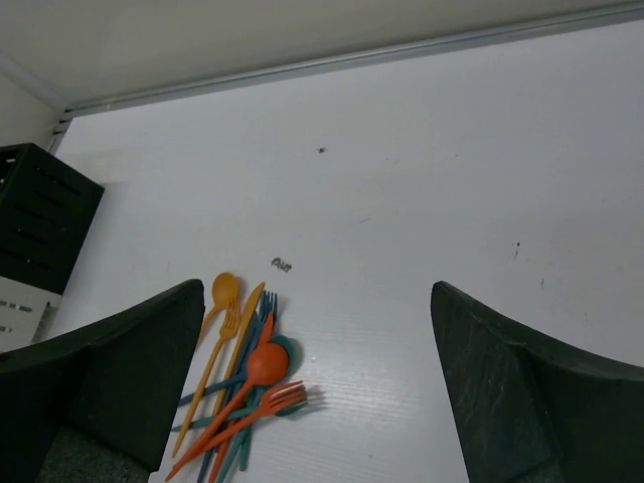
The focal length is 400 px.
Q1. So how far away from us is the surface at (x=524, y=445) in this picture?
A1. 7.7 centimetres or so.

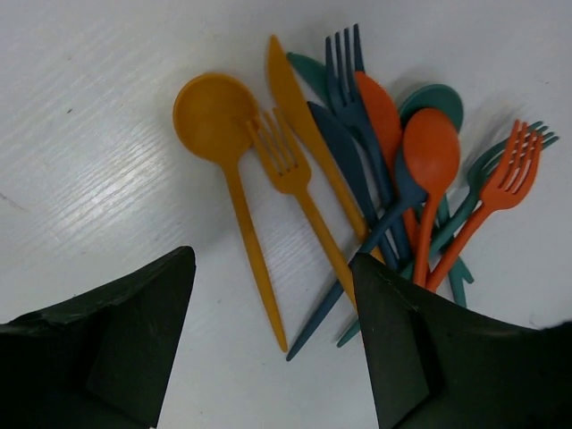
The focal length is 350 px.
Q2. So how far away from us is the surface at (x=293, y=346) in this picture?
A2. 23.4 centimetres or so.

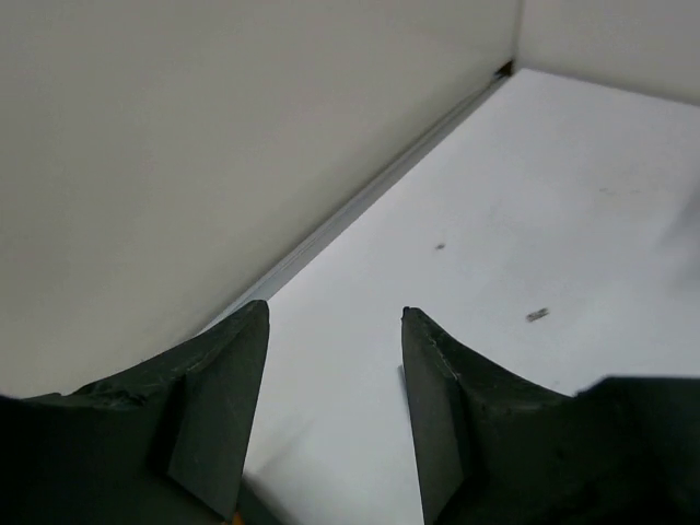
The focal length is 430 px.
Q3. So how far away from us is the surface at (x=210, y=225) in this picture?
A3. 56.0 centimetres or so.

